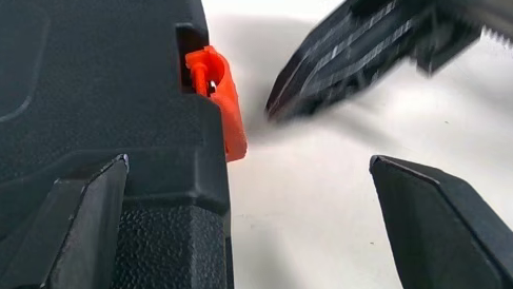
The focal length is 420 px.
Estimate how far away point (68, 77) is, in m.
0.125
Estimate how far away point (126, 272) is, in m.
0.089
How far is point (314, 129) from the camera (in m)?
0.198
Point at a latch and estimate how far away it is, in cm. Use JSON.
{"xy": [222, 99], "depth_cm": 13.5}
